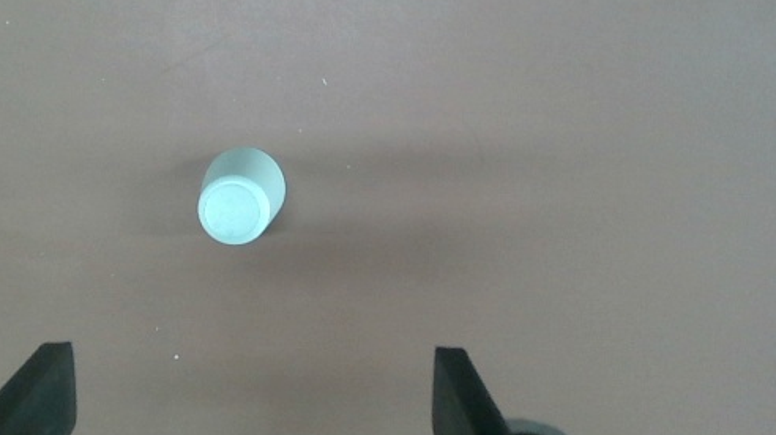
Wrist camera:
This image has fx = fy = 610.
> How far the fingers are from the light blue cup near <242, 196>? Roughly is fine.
0.31 meters from the fingertips.
